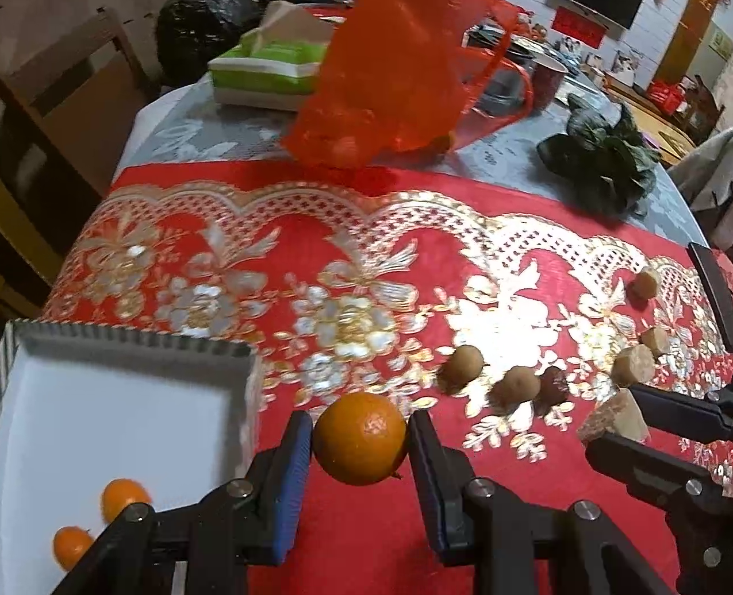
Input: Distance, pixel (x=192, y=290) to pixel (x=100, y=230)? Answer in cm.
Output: 14.0 cm
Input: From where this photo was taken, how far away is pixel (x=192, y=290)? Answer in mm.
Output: 235 mm
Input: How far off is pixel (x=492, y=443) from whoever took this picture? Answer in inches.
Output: 7.7 in
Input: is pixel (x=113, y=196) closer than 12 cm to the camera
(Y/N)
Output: N
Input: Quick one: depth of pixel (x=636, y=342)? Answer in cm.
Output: 24.6 cm
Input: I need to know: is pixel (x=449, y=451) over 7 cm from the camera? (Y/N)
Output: Y
